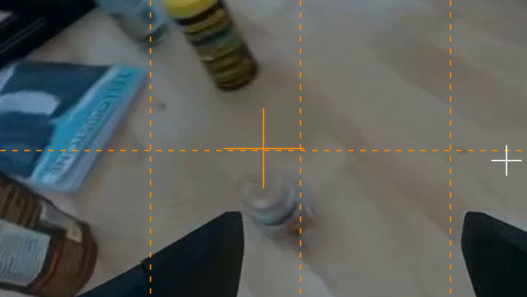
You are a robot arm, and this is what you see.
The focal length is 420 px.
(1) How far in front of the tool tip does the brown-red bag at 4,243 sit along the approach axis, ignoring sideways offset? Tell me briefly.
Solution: Estimated 145mm.
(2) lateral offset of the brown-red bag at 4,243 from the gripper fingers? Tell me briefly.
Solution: Something like 222mm to the left.
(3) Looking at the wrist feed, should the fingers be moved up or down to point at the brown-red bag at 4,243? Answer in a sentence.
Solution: Head down to aim at the brown-red bag at 4,243.
